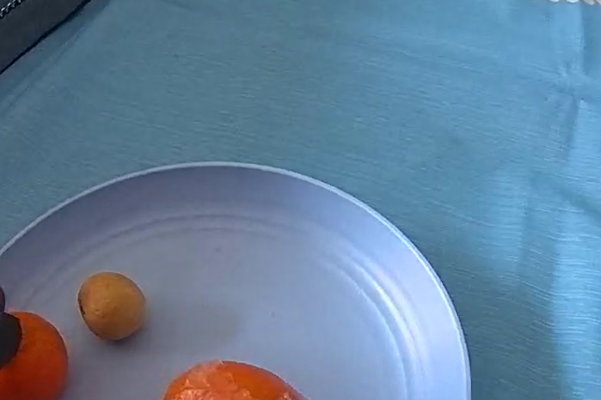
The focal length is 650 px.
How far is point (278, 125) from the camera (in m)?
0.328
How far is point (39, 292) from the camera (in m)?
0.259
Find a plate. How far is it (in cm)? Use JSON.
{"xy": [250, 263], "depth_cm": 26.6}
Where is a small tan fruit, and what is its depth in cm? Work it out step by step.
Location: (112, 302)
Edge pixels: (96, 273), (128, 336)
Apparent span = sqrt((128 - 96)^2 + (336 - 273)^2) = 71 px
True span: about 2.8 cm
Depth = focal length * true span / apparent span = 650 * 2.8 / 71 = 25.6 cm
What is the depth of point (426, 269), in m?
0.235
